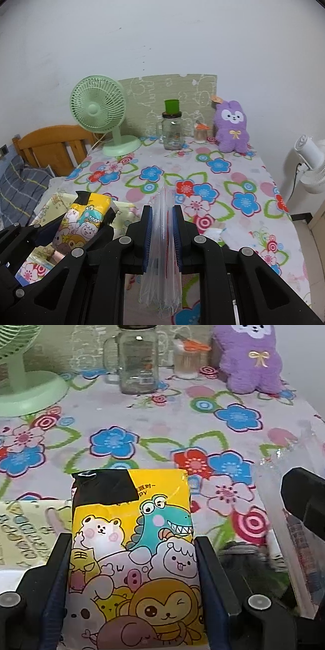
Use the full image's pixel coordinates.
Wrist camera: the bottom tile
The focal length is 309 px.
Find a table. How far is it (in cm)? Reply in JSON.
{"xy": [128, 433], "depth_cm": 47.2}
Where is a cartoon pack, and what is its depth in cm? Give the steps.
Position in the image: (135, 563)
Edges: (70, 561), (196, 559)
Apparent size = √((196 − 70)² + (561 − 559)²) = 126 px
Real size ≈ 4.4 cm
Depth = focal length × real size ÷ apparent size = 309 × 4.4 ÷ 126 = 10.8 cm
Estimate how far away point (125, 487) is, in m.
0.12
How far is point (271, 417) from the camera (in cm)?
49.7
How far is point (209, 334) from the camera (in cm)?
64.3
